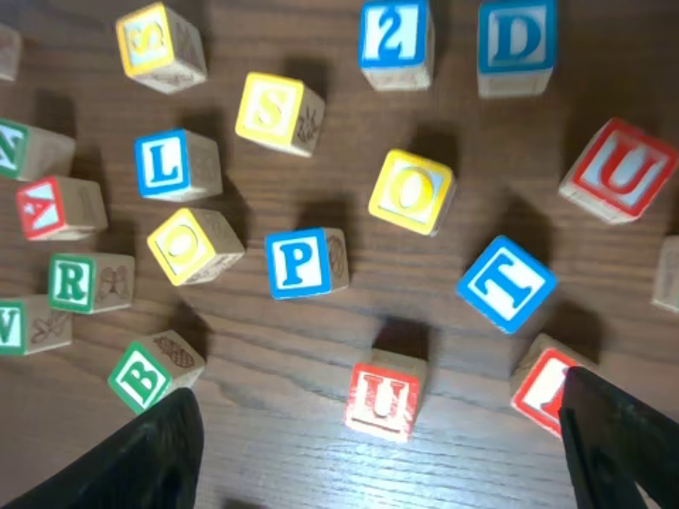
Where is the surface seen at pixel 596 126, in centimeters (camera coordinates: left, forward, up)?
(-11.6, 19.9, 5.8)

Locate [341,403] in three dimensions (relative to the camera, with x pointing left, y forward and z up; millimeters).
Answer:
(-1, 240, -78)

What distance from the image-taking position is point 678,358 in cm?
19.1

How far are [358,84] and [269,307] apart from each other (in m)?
0.13

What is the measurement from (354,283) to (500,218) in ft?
0.26

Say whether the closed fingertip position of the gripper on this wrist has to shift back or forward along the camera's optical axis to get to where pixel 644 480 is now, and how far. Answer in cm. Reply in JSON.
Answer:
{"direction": "back", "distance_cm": 2.9}

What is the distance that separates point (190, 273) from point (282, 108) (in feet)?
0.30

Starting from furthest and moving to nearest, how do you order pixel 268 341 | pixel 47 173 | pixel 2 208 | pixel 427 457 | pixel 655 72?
pixel 2 208 > pixel 47 173 > pixel 268 341 > pixel 427 457 > pixel 655 72

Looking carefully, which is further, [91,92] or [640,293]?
[91,92]

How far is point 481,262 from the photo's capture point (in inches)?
7.37

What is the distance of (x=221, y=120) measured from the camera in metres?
0.26

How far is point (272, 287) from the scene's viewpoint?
0.712ft

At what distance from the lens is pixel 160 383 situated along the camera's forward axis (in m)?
0.24

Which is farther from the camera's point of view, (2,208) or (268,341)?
(2,208)

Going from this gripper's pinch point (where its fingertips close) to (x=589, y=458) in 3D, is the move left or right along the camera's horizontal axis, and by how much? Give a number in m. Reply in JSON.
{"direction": "right", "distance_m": 0.041}

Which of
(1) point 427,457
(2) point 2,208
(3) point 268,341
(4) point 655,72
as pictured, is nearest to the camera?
(4) point 655,72

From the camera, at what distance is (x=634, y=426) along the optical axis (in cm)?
6.7

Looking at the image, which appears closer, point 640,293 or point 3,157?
point 640,293

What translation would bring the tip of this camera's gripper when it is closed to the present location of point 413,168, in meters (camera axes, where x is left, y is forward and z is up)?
(-0.026, 0.101, 0.071)

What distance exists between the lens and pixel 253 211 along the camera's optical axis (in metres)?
0.25

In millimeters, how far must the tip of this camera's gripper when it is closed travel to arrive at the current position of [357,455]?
160

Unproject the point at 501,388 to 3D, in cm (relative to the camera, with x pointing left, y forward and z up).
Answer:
(-7.8, 21.5, -6.4)

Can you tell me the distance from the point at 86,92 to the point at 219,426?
215 millimetres

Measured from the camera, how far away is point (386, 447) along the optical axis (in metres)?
0.23

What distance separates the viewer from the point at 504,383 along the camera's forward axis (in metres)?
0.21

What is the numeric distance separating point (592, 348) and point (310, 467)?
15.5cm

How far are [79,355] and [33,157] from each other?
121 mm
